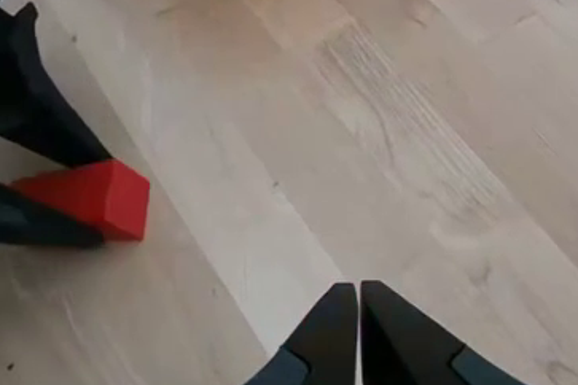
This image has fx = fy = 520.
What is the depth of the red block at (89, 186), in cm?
22.6
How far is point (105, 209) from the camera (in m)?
0.22
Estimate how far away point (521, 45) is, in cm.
29.2
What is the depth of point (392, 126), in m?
0.27
